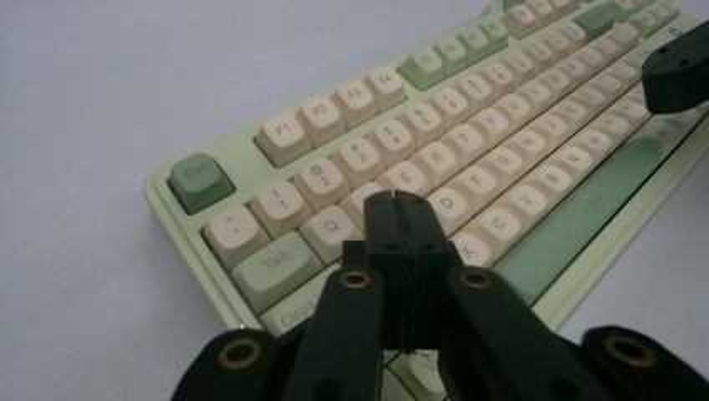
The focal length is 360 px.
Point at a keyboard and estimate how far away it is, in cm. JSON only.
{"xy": [495, 122], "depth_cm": 17.1}
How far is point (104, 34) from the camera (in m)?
0.244
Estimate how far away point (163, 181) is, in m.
0.140
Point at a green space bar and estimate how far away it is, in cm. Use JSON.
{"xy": [545, 251], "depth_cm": 13.7}
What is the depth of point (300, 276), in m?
0.123
